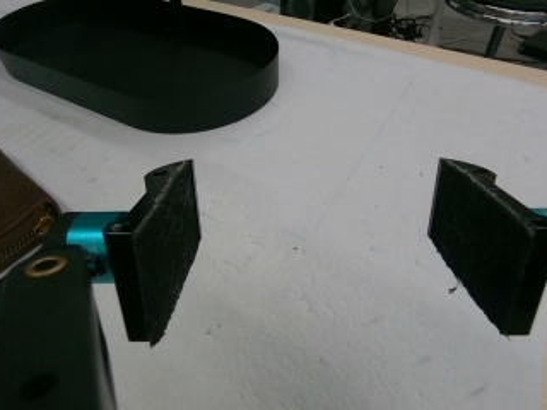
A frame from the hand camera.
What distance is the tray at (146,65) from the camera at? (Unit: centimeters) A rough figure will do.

36 cm

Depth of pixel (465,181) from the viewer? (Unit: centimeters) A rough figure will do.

9 cm

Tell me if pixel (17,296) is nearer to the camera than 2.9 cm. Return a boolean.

false

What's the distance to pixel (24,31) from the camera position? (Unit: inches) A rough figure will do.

16 in

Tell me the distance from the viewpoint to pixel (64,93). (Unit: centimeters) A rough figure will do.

31 cm

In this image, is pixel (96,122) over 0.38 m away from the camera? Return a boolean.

false

